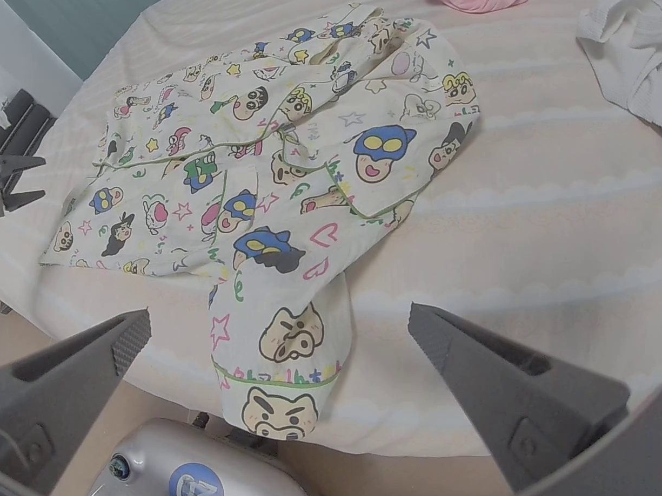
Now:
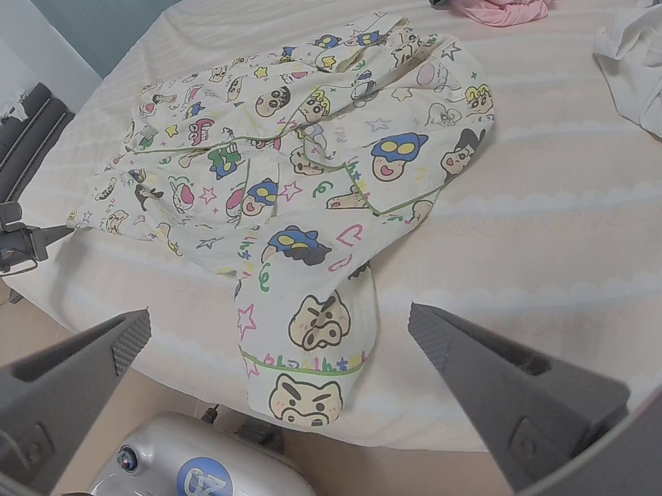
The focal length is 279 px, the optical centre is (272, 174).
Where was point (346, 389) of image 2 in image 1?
[321, 401]
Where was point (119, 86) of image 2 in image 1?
[97, 89]
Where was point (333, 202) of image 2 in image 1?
[308, 202]
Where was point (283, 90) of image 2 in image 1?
[260, 90]
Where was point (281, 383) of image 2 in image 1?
[253, 397]
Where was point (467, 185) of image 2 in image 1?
[446, 180]
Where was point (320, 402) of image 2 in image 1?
[294, 416]
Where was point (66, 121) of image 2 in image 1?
[48, 127]
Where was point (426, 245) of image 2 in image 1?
[402, 244]
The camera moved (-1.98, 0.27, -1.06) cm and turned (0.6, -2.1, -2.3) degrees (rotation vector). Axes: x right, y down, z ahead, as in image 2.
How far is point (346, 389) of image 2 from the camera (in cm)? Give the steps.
In image 1: (321, 401)
Lens distortion: too large to triangulate
Estimated depth ~ 15.8 cm
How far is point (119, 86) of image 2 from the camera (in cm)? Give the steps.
In image 1: (97, 89)
Lens distortion: too large to triangulate
Estimated depth ~ 83.6 cm
